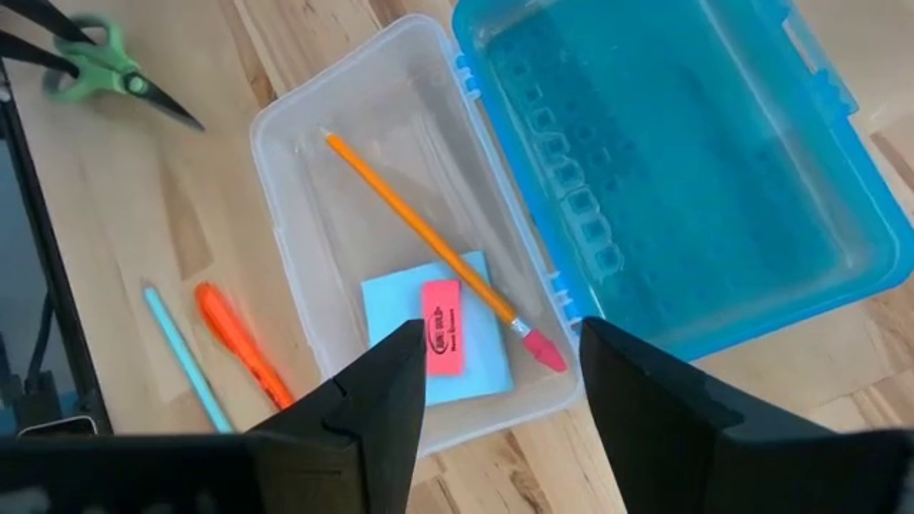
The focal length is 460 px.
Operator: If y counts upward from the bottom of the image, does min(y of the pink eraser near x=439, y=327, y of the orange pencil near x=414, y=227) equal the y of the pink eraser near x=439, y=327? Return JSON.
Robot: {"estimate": "yes"}
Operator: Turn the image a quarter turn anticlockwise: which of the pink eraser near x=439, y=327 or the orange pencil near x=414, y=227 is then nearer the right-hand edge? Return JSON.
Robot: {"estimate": "the pink eraser"}
